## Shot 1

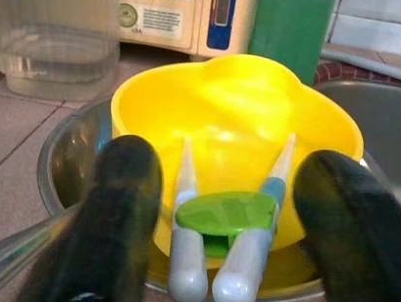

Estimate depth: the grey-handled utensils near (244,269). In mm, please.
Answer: 76 millimeters.
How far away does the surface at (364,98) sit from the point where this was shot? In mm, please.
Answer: 417 millimeters.
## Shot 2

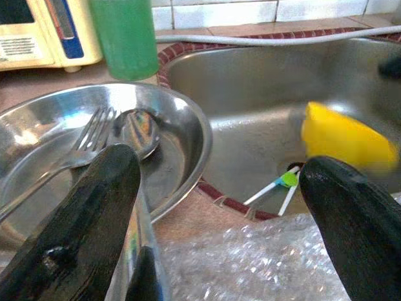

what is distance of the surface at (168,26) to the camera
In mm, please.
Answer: 441 millimeters.
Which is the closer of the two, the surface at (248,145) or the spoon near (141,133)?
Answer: The spoon near (141,133).
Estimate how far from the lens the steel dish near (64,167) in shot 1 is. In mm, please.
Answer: 175 millimeters.
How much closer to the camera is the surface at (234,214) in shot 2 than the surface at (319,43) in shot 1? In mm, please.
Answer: 157 millimeters.
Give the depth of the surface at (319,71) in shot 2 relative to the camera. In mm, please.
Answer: 459 millimeters.
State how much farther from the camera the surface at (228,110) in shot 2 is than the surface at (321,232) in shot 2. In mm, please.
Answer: 377 millimeters.
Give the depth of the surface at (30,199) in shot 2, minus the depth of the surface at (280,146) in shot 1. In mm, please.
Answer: -43 millimeters.
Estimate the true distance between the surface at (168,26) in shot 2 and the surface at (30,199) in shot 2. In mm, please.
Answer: 372 millimeters.
